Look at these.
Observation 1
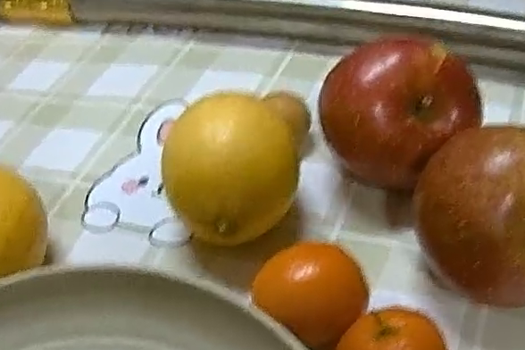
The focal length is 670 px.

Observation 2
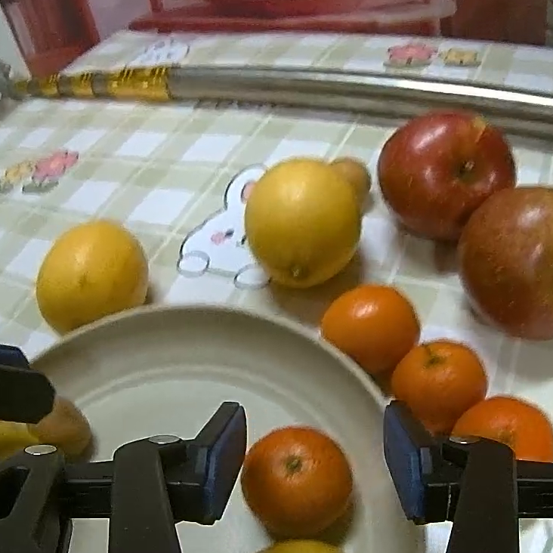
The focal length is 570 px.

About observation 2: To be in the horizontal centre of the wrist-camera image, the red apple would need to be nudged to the left.
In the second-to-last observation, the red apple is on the right.
